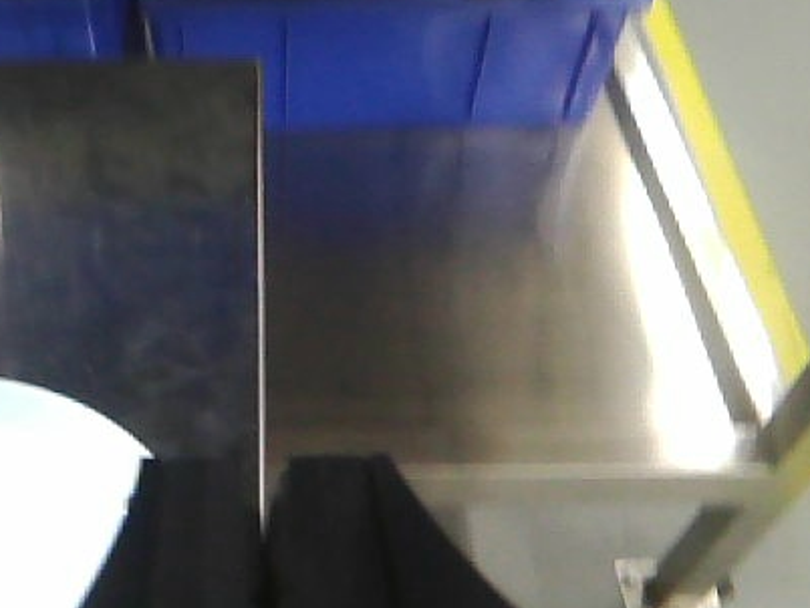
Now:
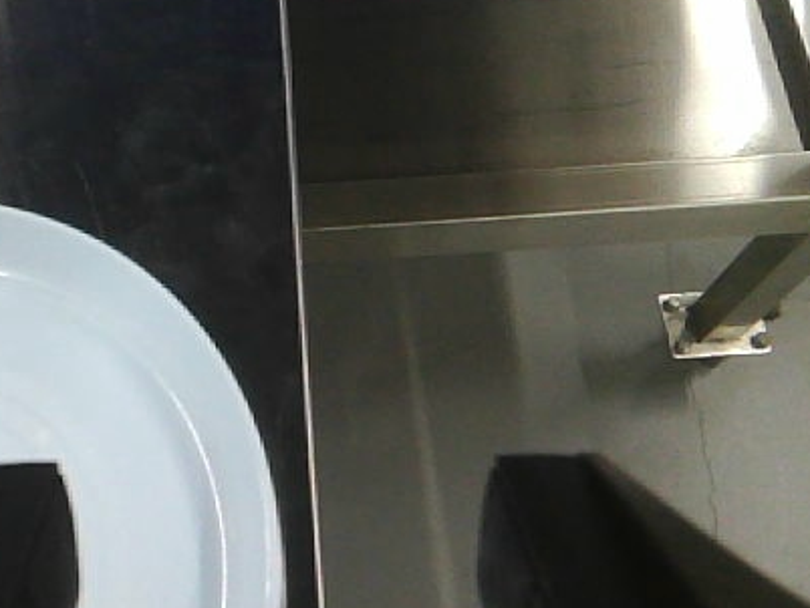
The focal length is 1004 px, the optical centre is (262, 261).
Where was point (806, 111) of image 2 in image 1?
[734, 393]
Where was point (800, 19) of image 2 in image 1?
[726, 311]
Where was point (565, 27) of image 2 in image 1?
[519, 306]
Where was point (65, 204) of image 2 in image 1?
[76, 393]
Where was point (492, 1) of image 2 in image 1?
[455, 281]
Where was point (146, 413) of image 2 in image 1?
hidden
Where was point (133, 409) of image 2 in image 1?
hidden
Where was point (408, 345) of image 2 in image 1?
hidden
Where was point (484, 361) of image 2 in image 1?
out of view
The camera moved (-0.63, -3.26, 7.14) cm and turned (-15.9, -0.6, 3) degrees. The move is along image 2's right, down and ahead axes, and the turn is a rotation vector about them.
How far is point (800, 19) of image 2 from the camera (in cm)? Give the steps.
Match in image 1: (726, 311)
Lens distortion: small
With the camera's turn undone = (726, 311) rotated by (15.9, 0.6, -3) degrees = (747, 2)
Shift in x = 747 − 800 = -53 px
Pixels from centre = 747 − 262 = 485 px
Depth = (focal length × move right − pixels from centre × move ahead) / shift = (1004 × (-0.63) − 485 × 7.14) / (-53) = (-632.52 − 3462.9) / (-53) = -4095.42 / (-53) = 77.3 cm
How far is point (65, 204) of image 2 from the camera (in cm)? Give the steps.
Match in image 1: (76, 393)
Lens distortion: small
With the camera's turn undone = (76, 393) rotated by (15.9, 0.6, -3) degrees = (87, 122)
Shift in y = 122 − 204 = -82 px
Pixels from centre = 122 − 261 = -139 px
Depth = (focal length × move down − pixels from centre × move ahead) / shift = (1004 × (-3.26) − (-139) × 7.14) / (-82) = (-3273.04 − (-992.46)) / (-82) = -2280.58 / (-82) = 27.8 cm
